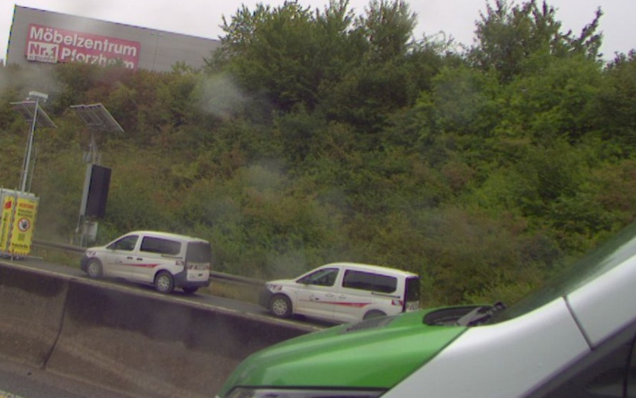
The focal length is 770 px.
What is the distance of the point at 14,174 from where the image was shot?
112ft

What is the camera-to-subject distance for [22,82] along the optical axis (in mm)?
47466

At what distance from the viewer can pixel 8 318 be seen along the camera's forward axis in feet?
22.2

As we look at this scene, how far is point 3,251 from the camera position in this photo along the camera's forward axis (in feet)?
87.0

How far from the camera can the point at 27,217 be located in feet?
87.9

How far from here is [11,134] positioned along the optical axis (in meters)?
45.2

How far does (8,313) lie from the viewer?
6.81 m

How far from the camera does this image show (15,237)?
1041 inches

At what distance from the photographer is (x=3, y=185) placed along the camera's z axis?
33.3 metres
